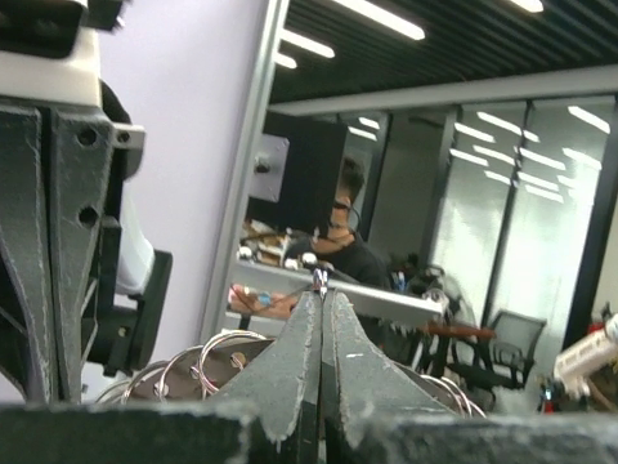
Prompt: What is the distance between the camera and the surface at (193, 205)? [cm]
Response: 84.1 cm.

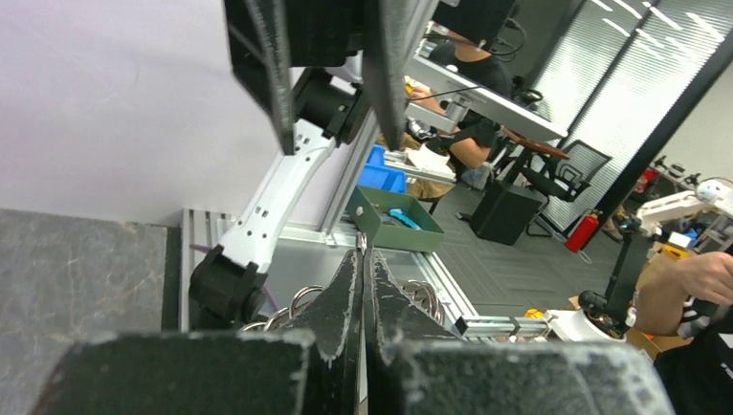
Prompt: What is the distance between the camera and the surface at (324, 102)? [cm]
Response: 51.1 cm.

